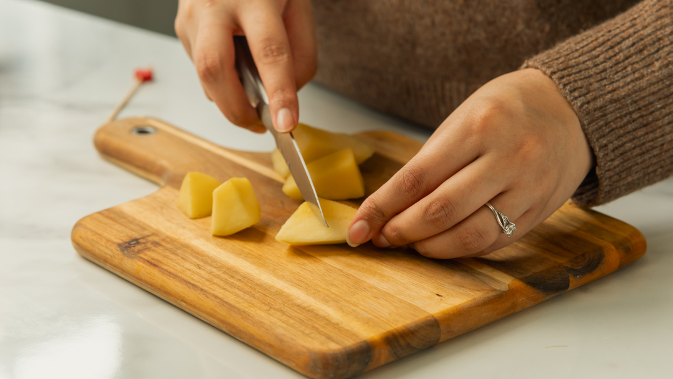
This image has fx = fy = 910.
Q1. How far is the paring knife seen at (266, 118) away from the yellow potato piece seen at (331, 177)? Use a full sentence.
A1. The direct distance between the paring knife seen at (266, 118) and the yellow potato piece seen at (331, 177) works out to 5.4cm.

Q2. Tell me the distance from the viewpoint to the paring knife seen at (266, 118). Use a full sentence.
A2. The paring knife seen at (266, 118) has a depth from the camera of 55.1cm.

